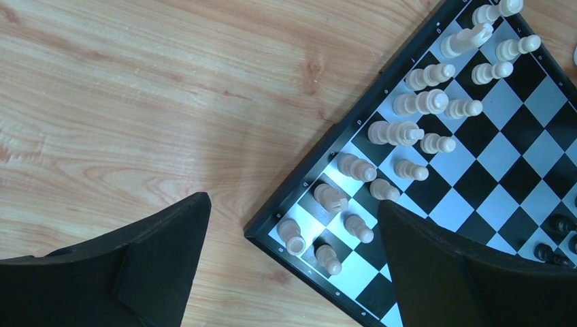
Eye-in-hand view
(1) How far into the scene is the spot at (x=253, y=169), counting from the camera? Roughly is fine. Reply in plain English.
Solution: Maybe 23 cm.
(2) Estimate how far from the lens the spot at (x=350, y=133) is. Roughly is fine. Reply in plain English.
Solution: Looks like 23 cm.
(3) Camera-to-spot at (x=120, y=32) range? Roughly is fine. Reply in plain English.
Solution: I'd estimate 21 cm.
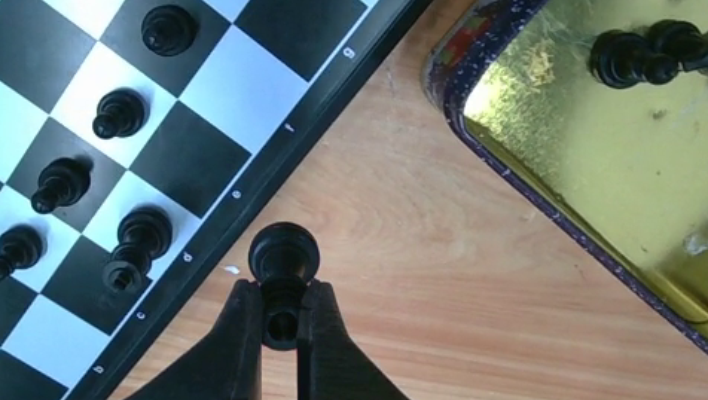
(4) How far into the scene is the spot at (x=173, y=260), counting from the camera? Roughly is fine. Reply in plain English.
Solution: Maybe 24 cm.
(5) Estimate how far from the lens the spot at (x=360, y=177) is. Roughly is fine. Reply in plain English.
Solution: Looks like 25 cm.
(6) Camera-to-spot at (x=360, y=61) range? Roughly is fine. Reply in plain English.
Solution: I'd estimate 22 cm.
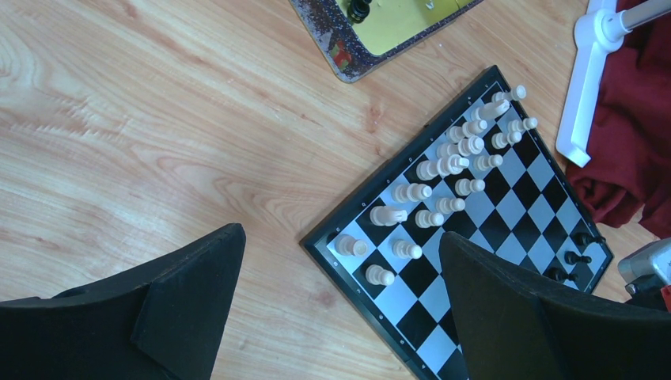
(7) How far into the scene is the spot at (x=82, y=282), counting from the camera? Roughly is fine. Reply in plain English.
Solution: Maybe 23 cm.
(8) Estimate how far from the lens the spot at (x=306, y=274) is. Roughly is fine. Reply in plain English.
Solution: Looks like 29 cm.
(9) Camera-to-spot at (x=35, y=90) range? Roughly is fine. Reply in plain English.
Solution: I'd estimate 22 cm.
